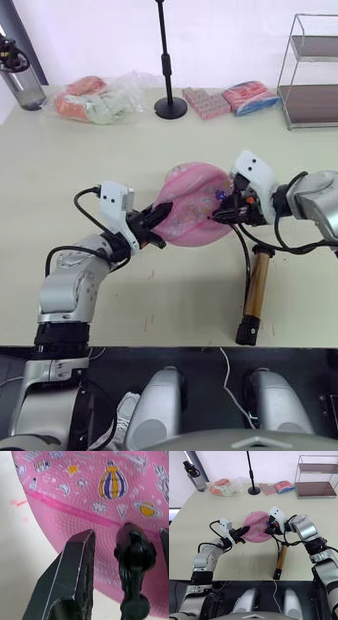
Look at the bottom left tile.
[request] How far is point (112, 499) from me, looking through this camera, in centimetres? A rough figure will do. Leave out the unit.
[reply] 12
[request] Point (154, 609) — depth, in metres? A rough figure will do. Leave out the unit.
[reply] 0.10
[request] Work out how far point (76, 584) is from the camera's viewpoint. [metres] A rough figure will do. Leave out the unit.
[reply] 0.06
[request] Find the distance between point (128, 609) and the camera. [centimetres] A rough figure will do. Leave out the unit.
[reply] 9
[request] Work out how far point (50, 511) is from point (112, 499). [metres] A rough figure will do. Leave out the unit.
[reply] 0.04
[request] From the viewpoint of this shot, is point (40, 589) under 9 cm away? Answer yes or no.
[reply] Yes.
